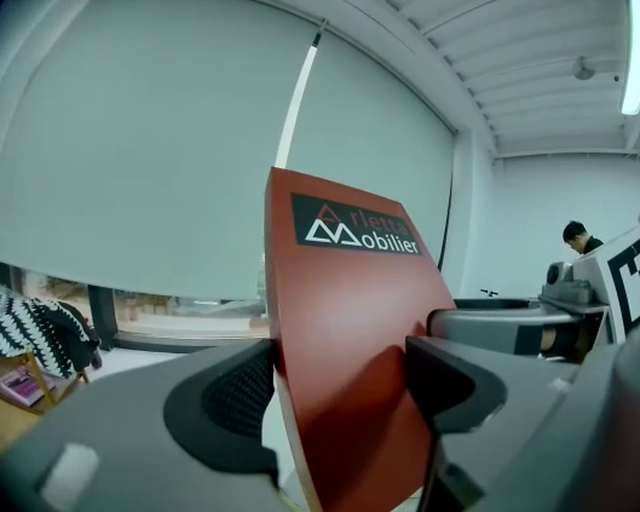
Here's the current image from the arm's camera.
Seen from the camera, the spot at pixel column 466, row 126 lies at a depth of 1379 millimeters.
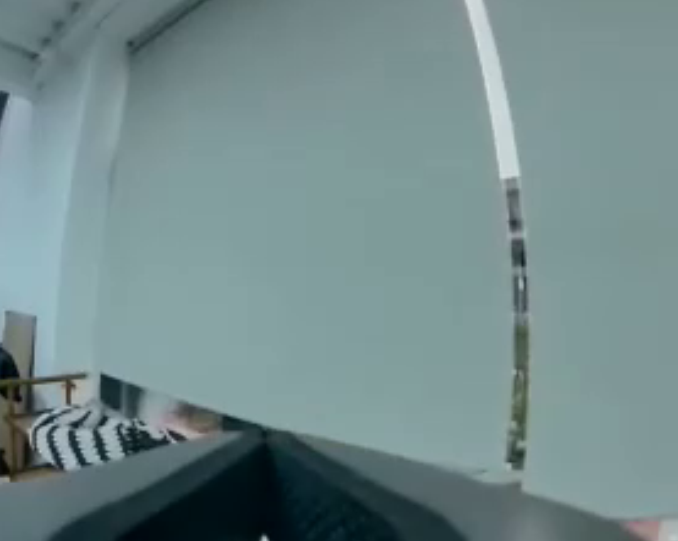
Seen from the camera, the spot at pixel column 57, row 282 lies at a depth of 1437 millimeters.
